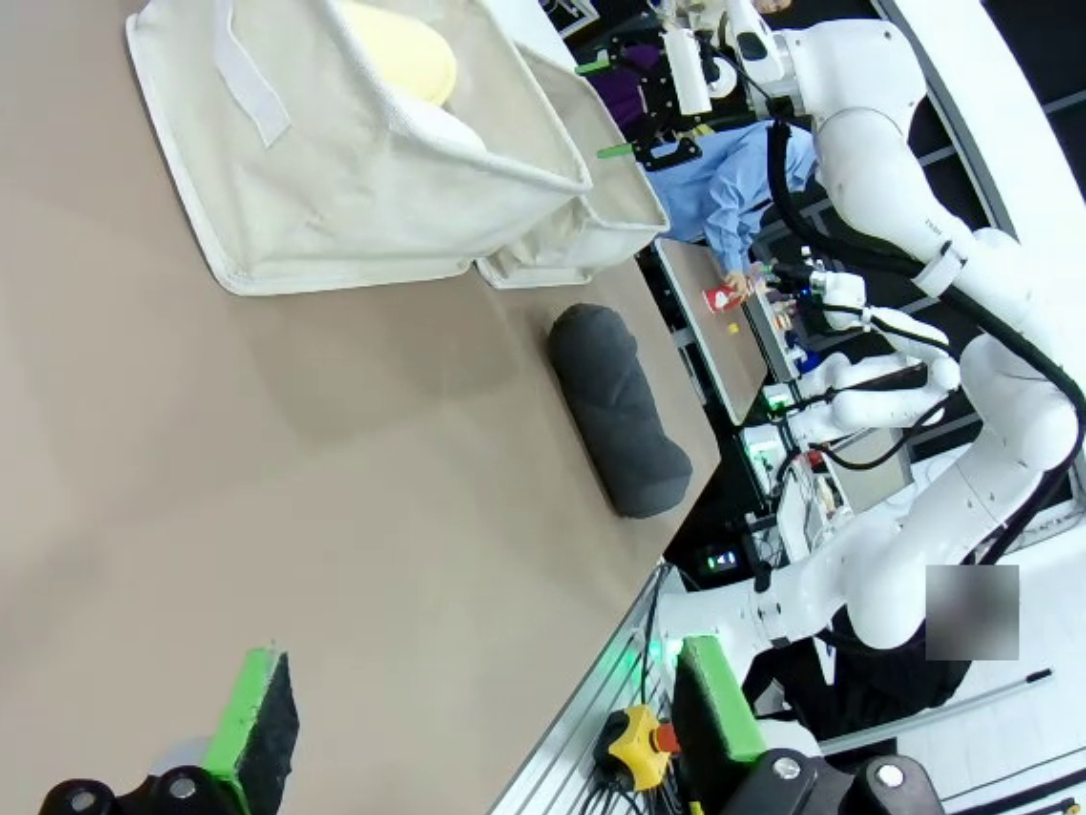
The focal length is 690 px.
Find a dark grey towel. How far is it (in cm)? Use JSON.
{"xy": [623, 405], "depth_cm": 62.4}
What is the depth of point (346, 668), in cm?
32.8
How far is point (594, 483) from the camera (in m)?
0.644
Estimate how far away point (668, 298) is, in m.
1.946
